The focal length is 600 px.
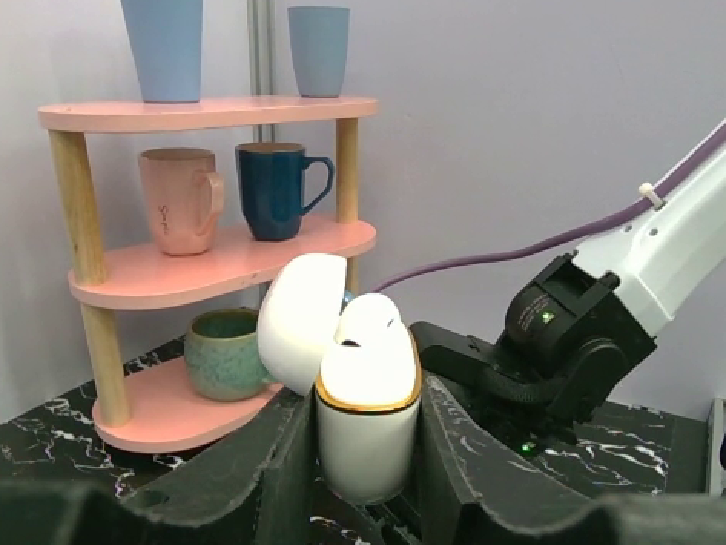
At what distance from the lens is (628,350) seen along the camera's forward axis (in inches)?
13.84

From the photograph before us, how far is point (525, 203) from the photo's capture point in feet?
2.747

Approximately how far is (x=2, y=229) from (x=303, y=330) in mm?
672

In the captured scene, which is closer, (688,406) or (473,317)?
(688,406)

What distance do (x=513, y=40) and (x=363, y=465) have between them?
780 mm

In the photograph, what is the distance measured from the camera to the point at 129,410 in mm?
666

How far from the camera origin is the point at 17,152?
67.4 centimetres

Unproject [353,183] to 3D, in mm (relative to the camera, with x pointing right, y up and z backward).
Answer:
(-12, 121, -835)

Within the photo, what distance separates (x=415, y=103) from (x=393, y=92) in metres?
0.037

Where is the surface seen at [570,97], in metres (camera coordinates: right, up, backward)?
(0.266, 0.223, -0.777)

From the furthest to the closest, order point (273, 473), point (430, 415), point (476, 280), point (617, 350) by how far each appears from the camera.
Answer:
point (476, 280)
point (617, 350)
point (430, 415)
point (273, 473)

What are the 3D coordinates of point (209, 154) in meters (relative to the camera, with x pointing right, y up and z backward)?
(-0.171, 0.131, -0.679)

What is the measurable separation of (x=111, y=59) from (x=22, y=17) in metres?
0.115

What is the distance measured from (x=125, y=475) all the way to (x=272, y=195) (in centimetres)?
35.6

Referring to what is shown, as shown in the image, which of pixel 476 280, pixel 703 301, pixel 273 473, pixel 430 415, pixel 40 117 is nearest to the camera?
pixel 273 473

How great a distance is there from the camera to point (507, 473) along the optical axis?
3.31 inches

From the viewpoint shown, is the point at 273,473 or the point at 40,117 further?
the point at 40,117

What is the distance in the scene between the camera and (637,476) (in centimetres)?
62.9

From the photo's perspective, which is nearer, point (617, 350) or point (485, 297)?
point (617, 350)

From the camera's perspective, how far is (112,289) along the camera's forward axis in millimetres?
593

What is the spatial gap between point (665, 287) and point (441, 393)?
27.7 centimetres

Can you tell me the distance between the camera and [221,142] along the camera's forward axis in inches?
37.11

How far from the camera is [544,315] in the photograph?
0.360 meters
